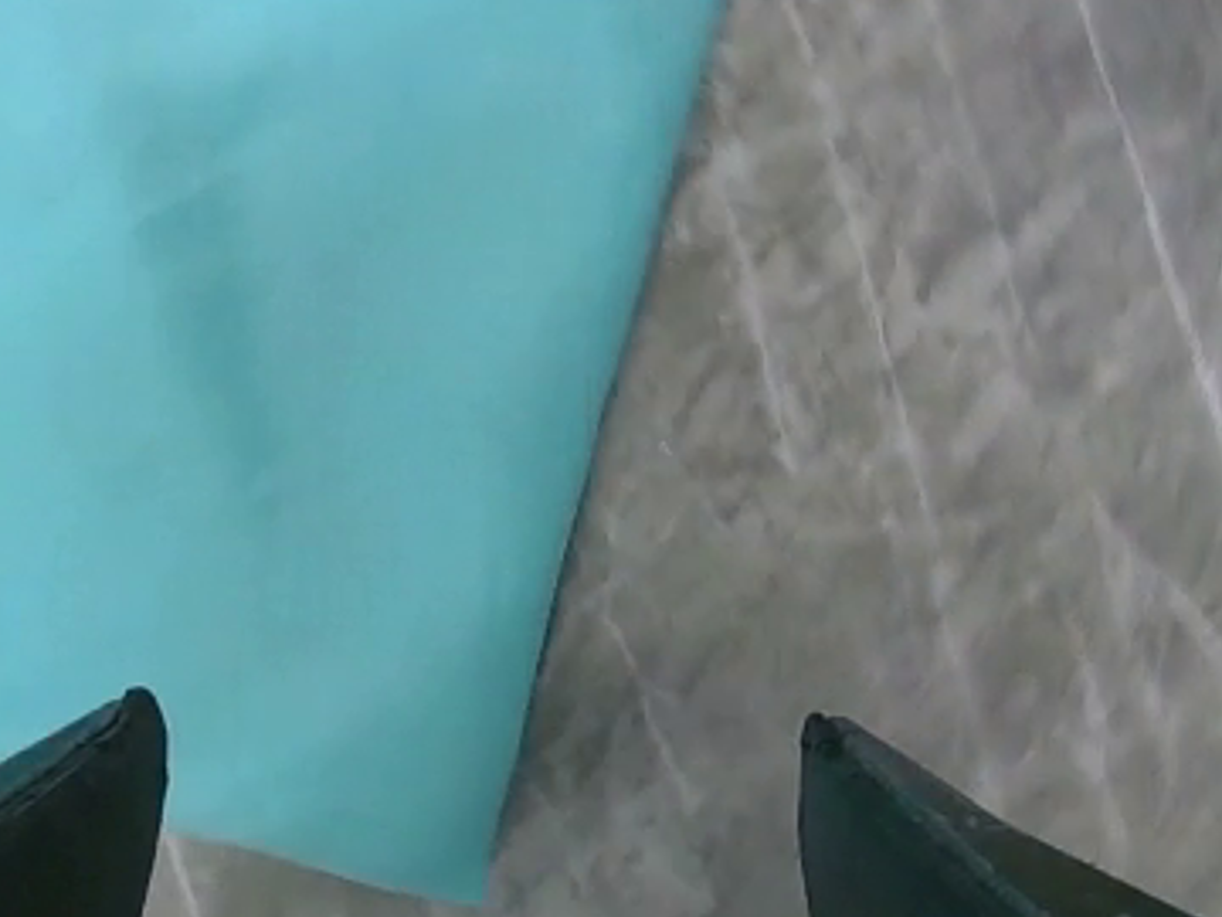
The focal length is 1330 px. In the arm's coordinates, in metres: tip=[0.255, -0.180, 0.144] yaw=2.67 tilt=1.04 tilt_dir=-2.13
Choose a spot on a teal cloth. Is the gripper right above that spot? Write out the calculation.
Teal cloth: pixel (56, 215)
Where the gripper would land: (412, 761)
Error right in the picture ≈ -0.079 m
Error up in the picture ≈ 0.111 m
Picture right, in the arm's axes = (cos(yaw), sin(yaw)) = (cos(2.67), sin(2.67)) = (-0.891, 0.454)
Picture up, in the arm's axes = (-sin(yaw), cos(yaw)) = (-0.454, -0.891)
Move = error right · picture right + error up · picture up = -0.079 · (-0.891, 0.454) + 0.111 · (-0.454, -0.891) = (0.020, -0.135) m
Target = tip + move = (0.255, -0.180) + (0.020, -0.135) = (0.275, -0.315) m
Length of the move = √(0.020² + (-0.135)²) = 0.136 m
Lined up (within 0.02 m)? 0.136 ≥ 0.02, so no
